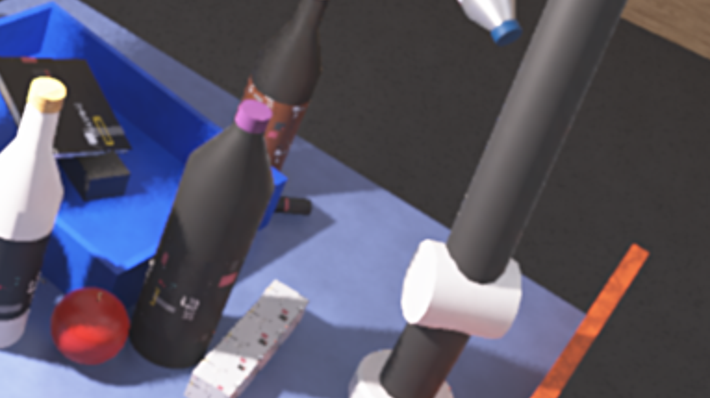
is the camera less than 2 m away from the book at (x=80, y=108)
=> yes
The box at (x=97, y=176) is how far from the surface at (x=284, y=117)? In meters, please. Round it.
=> 0.2 m or so.
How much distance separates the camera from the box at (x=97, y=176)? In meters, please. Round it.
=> About 1.5 m.
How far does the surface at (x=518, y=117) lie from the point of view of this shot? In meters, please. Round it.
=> Depth: 1.3 m.
